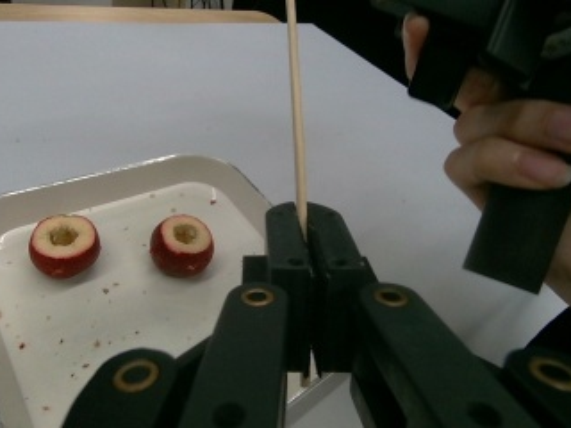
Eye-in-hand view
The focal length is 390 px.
Report the depth value at the white tray at pixel (x=102, y=175). Give it in cm. -> 20.4 cm
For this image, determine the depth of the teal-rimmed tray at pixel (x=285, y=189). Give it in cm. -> not in this picture
